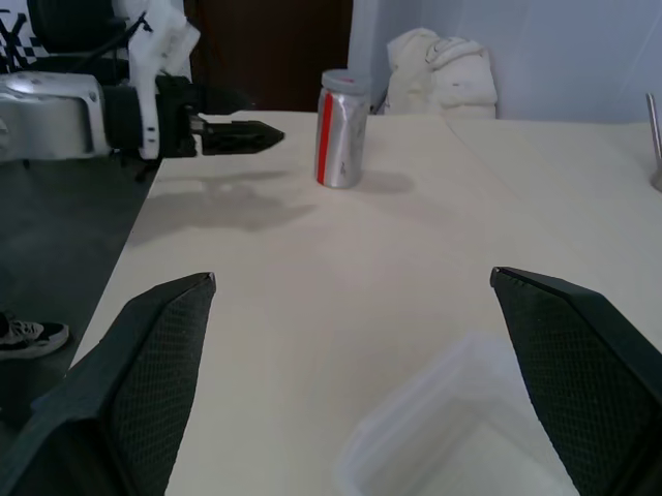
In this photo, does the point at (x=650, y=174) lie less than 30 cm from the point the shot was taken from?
No.
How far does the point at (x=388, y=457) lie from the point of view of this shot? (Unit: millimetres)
It's roughly 215 mm from the lens.
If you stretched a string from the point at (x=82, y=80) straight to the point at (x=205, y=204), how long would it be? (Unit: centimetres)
About 14.4 cm, straight-line.
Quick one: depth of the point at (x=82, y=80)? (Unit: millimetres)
Roughly 301 mm from the viewpoint.
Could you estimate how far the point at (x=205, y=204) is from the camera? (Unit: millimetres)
401 mm from the camera.
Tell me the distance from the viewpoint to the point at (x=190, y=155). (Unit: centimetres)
Estimated at 35.1 cm.
